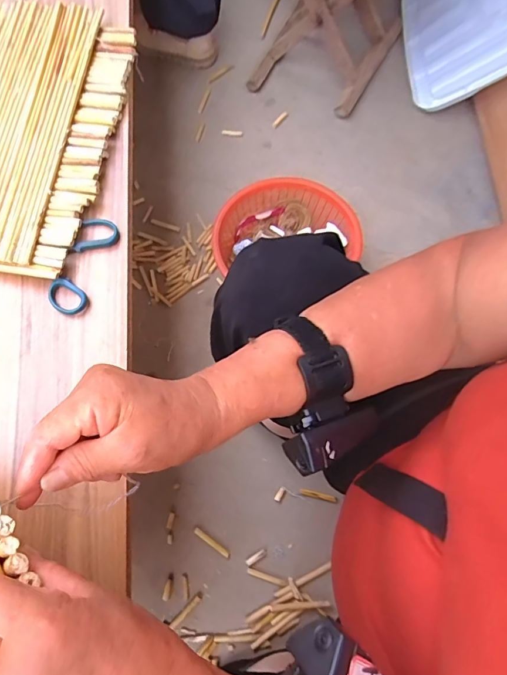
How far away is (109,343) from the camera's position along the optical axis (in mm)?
529

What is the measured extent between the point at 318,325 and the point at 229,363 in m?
0.070

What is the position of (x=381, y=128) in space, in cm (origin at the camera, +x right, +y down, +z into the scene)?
(25.6, -43.4, 102.4)

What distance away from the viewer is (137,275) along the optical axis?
33.76 inches

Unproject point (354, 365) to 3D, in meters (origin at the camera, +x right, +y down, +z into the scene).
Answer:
(0.065, 0.025, 0.302)

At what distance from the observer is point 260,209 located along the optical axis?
0.878 metres

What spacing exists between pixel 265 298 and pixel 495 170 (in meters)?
0.816

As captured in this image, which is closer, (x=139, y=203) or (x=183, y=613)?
(x=183, y=613)

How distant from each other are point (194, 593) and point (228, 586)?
61 mm

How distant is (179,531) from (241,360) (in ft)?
1.829

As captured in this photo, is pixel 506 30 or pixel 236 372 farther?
pixel 506 30

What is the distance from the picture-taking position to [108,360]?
0.519 m

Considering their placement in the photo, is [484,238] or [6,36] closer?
[484,238]

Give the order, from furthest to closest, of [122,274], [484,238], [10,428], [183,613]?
[183,613]
[122,274]
[10,428]
[484,238]

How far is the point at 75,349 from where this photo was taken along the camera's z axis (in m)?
0.522

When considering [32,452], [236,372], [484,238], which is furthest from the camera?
[484,238]

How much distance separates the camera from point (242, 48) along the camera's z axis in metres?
1.057

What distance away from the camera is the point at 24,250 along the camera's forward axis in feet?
1.756

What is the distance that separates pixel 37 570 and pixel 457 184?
1.023 meters

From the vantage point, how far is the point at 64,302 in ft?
1.782

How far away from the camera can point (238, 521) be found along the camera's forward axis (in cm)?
71.7

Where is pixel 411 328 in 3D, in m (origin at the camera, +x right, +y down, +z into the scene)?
(0.101, 0.000, 0.303)

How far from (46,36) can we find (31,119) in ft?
0.528
